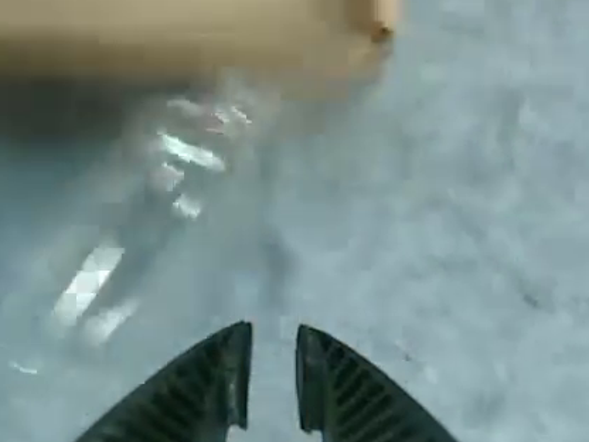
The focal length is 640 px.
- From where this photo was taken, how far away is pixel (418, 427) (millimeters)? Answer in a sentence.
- Along the camera's viewing axis, pixel (418, 427) is 99 millimetres out.
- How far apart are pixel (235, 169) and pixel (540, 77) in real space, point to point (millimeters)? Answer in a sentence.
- A string stretched from pixel (235, 169) to pixel (540, 77) would measure 99 millimetres.
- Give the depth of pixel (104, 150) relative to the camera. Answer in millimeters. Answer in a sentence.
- Measured from the camera, pixel (104, 150) is 197 millimetres away.
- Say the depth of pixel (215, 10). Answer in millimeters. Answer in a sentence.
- The range from the camera to pixel (215, 10) is 198 millimetres.
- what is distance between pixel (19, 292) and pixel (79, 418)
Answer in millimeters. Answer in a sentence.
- The distance separating pixel (19, 292) and pixel (79, 418) is roughly 42 millimetres.
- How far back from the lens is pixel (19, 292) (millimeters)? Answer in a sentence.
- Pixel (19, 292) is at a depth of 195 millimetres.
